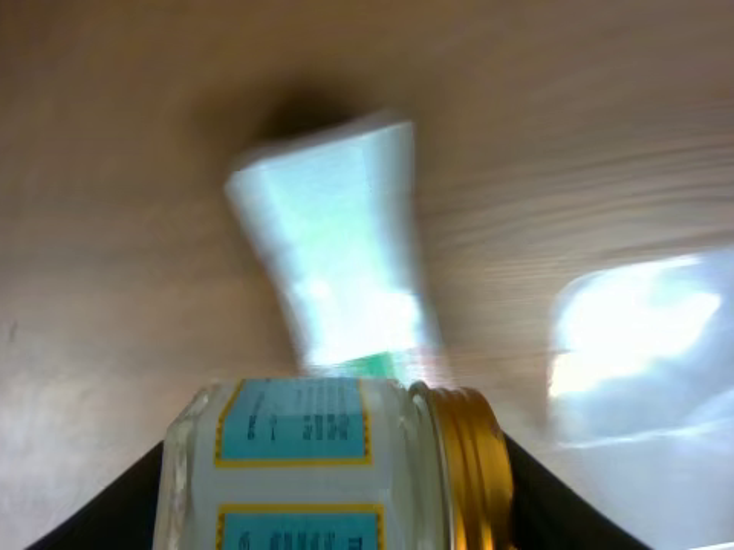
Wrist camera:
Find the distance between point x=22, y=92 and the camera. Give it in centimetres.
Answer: 17.0 centimetres.
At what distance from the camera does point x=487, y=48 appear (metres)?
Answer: 0.188 metres.
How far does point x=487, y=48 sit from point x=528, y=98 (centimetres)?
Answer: 2.6 centimetres.
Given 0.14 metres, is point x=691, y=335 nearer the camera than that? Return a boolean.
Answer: False
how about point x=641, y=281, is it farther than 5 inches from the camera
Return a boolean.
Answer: True
